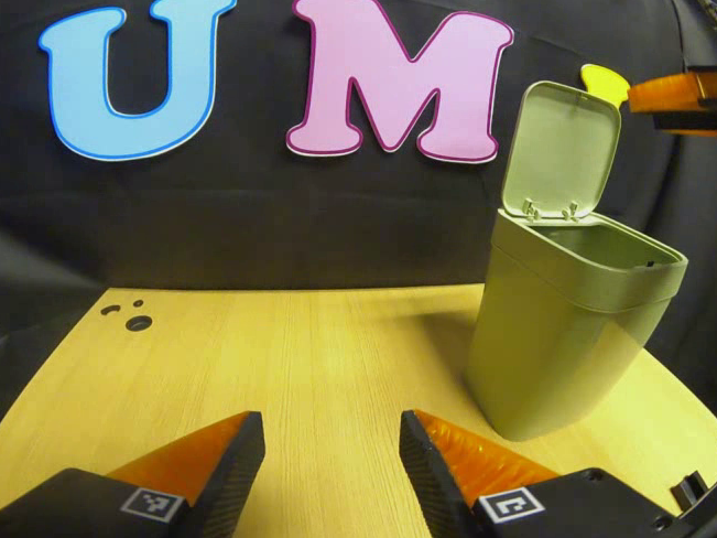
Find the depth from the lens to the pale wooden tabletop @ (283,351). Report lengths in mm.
528mm.
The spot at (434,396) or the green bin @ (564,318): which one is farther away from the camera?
The spot at (434,396).
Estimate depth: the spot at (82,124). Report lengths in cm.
34.3cm.
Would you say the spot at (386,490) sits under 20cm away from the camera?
No.
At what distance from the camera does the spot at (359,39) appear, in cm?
36.8cm.
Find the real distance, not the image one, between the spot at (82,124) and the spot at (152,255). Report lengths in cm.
29.7cm.
